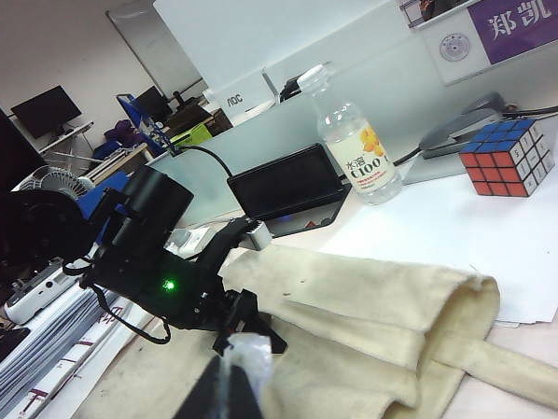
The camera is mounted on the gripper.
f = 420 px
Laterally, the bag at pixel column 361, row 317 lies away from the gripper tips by 9 centimeters to the right.
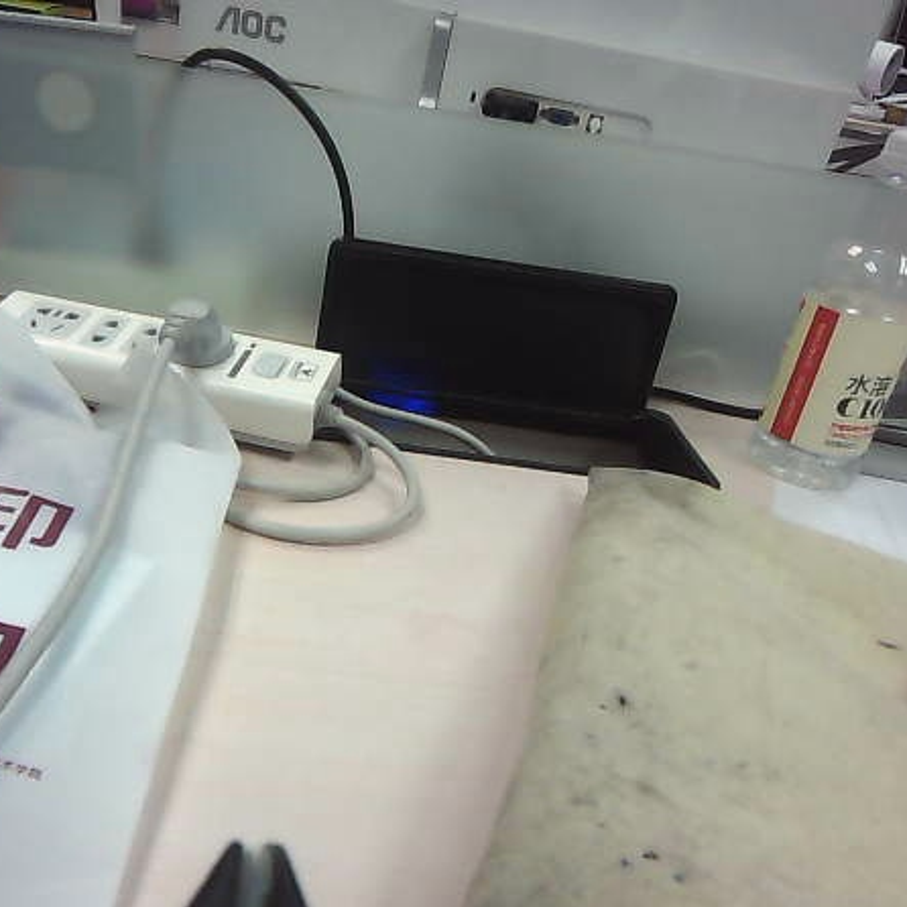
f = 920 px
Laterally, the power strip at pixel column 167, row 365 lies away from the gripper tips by 9 centimeters to the left.
